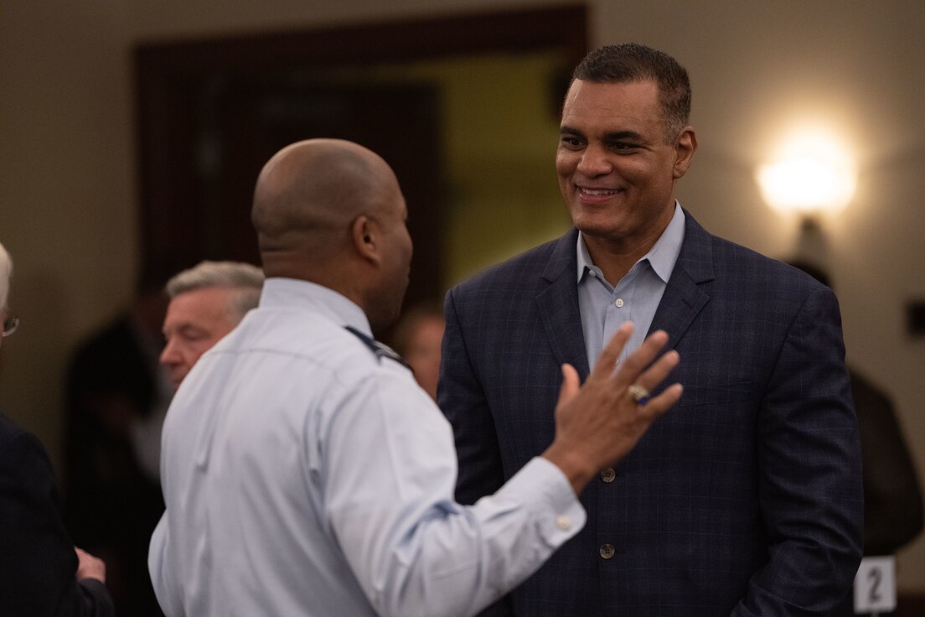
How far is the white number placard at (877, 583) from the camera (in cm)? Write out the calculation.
Endpoints: (875, 556), (875, 616)
Physical size ≈ 14.2 cm
Size in the image = 616 - 556 = 60 px
Focal length ≈ 2650 px
Depth = focal length · physical size / size in the image = 2650 · 14.2 / 60 = 627.2 cm
